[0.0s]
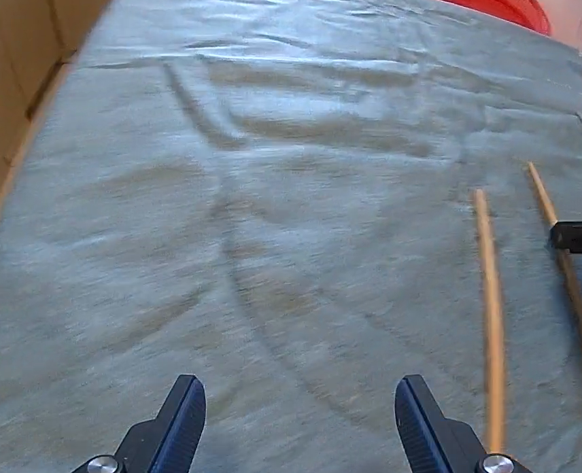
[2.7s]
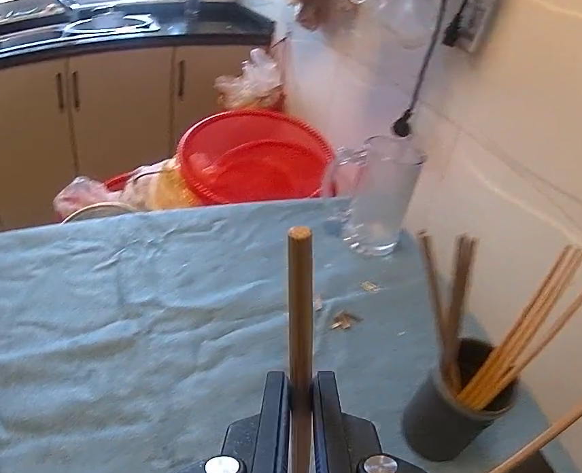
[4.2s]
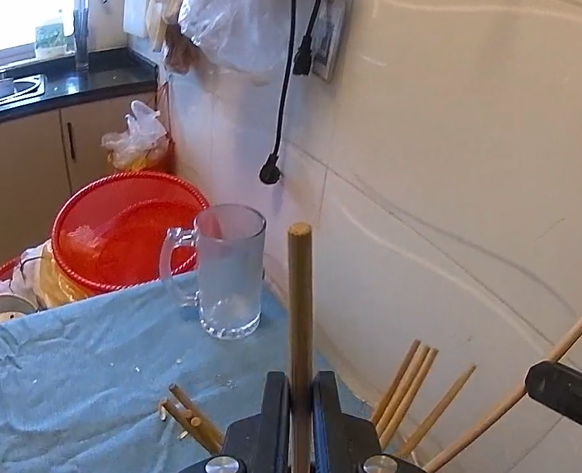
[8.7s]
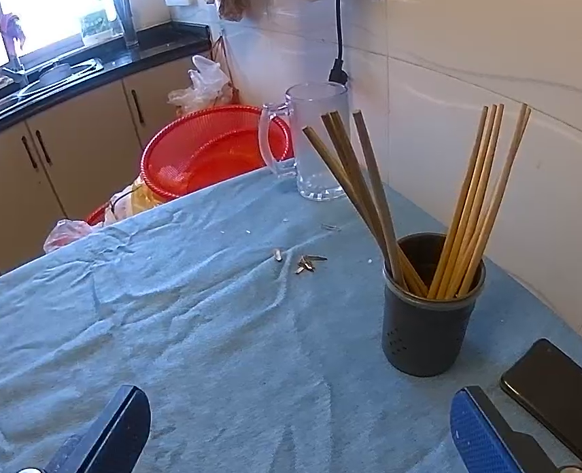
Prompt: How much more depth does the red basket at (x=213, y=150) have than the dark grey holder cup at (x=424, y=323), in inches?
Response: 29.3 inches.

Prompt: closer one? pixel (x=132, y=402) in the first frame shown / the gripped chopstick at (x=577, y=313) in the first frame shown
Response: Pixel (x=132, y=402) in the first frame shown.

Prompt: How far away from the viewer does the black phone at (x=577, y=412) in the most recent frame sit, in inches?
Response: 10.8 inches.

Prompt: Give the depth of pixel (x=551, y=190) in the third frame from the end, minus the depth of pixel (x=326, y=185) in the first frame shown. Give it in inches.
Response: 9.5 inches.

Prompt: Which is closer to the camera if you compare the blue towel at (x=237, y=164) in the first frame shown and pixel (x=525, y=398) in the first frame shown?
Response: Pixel (x=525, y=398) in the first frame shown.

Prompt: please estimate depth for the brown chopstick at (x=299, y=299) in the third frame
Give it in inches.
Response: 4.0 inches.

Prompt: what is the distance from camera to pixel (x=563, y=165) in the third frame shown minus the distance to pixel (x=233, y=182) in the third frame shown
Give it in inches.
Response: -24.1 inches.

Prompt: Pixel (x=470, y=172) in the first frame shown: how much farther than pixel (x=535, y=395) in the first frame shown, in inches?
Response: 3.5 inches.

